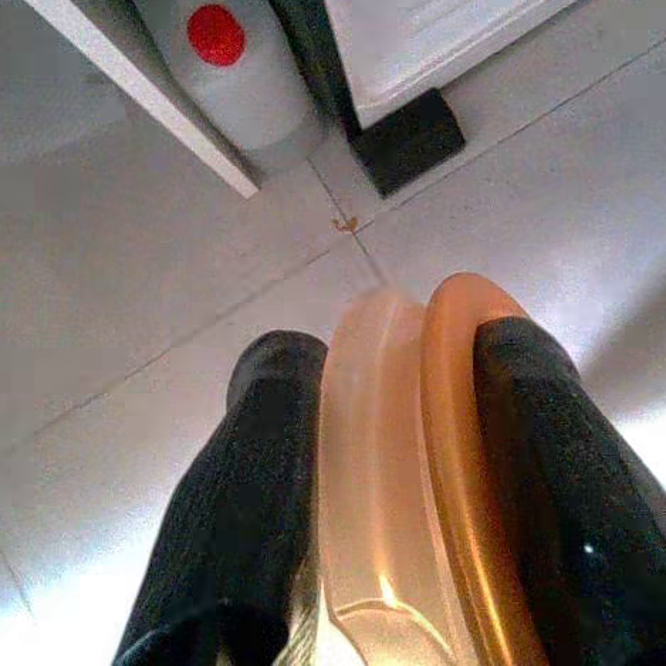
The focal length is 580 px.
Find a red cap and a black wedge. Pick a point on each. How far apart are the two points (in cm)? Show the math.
Red cap: pixel (217, 40), depth: about 43.3 cm
Black wedge: pixel (406, 139), depth: about 61.9 cm
Difference across the image: about 16.0 cm
Depth difference = 61.9 - 43.3 = 18.6 cm
Total distance = sqrt(difference across the image^2 + depth difference^2) = sqrt(16.0^2 + 18.6^2) = 24.5 cm
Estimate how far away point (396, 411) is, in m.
0.080
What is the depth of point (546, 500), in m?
0.060
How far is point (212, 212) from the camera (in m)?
0.639
